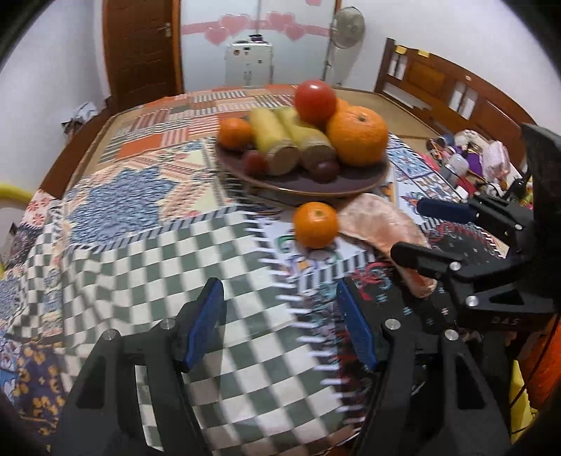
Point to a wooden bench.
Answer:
[455, 91]

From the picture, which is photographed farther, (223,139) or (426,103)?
(426,103)

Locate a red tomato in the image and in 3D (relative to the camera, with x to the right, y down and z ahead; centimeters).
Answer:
(314, 102), at (3.2, -12.2, 18.6)

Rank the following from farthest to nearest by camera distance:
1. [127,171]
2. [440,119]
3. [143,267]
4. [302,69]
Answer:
[302,69], [440,119], [127,171], [143,267]

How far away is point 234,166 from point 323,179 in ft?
0.269

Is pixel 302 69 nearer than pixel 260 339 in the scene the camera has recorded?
No

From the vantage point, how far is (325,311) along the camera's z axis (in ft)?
0.417

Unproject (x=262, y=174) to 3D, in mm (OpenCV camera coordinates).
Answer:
(-17, -45, 184)

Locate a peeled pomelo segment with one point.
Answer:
[382, 228]

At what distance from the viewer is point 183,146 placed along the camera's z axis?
0.254m

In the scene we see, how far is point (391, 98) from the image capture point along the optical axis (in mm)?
1298

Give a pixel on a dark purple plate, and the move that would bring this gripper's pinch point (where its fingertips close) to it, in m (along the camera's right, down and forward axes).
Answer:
(301, 182), offset (0.018, -0.074, 0.062)

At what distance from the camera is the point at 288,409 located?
8.6 centimetres

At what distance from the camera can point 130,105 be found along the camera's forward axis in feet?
5.936

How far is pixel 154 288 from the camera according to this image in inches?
5.06

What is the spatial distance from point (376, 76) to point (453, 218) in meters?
1.846

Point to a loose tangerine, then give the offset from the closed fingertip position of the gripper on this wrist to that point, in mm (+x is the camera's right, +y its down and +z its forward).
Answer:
(314,224), offset (22, -36, 12)

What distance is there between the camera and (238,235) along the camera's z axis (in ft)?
0.538

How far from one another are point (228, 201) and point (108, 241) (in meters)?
0.122

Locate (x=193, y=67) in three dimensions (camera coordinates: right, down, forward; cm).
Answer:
(-80.0, -143.8, 144.4)

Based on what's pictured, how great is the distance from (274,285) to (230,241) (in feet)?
0.159

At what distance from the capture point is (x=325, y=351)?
0.110 m

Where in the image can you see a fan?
[346,27]
